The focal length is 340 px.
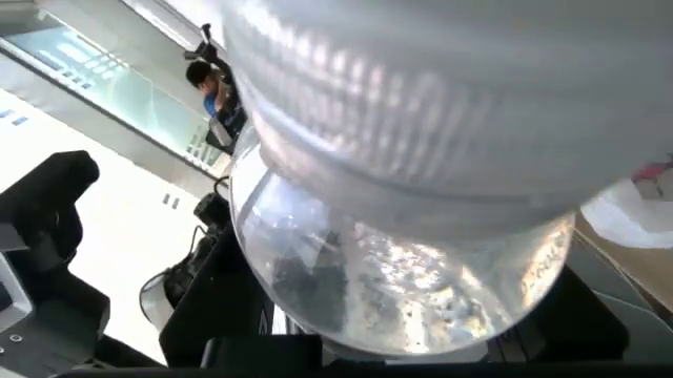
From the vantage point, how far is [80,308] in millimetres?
297

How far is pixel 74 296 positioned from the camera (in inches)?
11.55

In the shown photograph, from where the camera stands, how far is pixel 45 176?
25.4 centimetres

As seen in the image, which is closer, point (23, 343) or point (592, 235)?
point (23, 343)

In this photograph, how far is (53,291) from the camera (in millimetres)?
278

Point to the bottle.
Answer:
(400,210)

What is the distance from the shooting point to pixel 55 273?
280 mm

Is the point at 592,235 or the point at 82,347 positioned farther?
the point at 592,235

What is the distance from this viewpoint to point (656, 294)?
1.311 ft

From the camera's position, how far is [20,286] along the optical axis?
0.831 ft

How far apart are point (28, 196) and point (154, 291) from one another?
0.583 m

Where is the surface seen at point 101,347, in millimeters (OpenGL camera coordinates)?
(-222, -151, -322)

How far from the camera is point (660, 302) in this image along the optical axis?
39.3 cm

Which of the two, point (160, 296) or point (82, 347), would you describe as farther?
point (160, 296)

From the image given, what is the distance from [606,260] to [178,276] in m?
0.765

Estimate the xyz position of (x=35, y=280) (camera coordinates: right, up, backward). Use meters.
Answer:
(-0.233, -0.072, -0.263)

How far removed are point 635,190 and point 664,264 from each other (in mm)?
102
